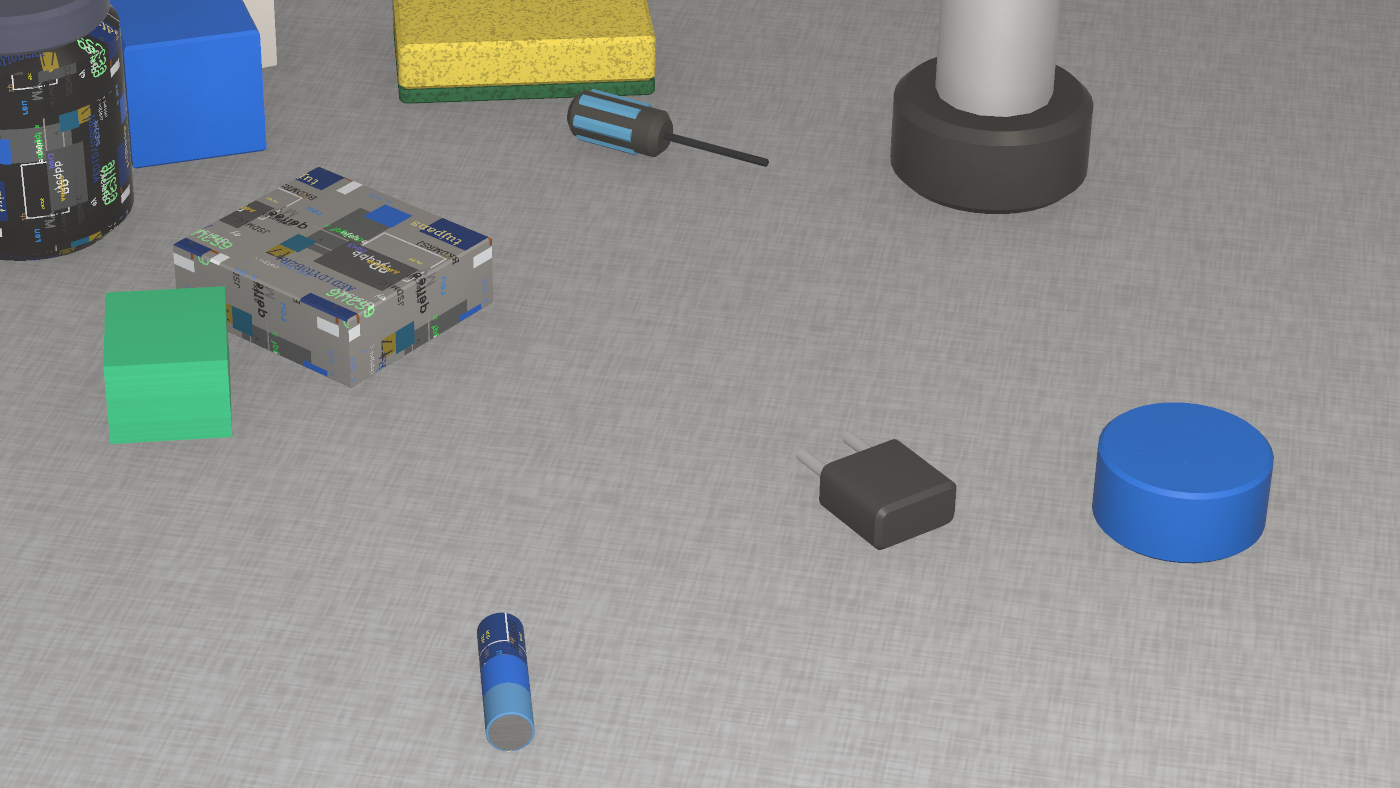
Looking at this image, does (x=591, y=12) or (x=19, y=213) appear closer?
(x=19, y=213)

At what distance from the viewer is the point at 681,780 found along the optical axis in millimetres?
960

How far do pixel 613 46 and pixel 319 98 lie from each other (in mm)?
119

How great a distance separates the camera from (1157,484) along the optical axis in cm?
104.7

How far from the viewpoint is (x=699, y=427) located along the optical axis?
44.07 inches

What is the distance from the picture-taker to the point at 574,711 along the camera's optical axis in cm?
98.7

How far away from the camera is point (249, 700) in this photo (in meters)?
0.99

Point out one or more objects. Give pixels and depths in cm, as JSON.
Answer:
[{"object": "sponge", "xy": [521, 49], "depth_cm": 130.7}, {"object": "block", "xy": [167, 365], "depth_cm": 109.1}]

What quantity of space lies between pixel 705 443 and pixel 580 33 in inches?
10.31

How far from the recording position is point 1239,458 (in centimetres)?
106.0

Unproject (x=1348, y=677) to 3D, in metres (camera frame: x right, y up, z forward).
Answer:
(0.197, -0.086, 1.008)

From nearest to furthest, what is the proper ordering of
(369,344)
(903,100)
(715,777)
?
(715,777) → (369,344) → (903,100)

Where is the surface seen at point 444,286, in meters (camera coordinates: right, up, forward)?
(-0.089, 0.037, 1.158)

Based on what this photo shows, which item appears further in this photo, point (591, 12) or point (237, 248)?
point (591, 12)

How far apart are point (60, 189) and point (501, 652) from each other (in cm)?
30.3

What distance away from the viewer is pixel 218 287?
1132 mm

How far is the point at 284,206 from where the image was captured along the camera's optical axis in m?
1.19

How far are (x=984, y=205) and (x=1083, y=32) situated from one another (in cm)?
16.9
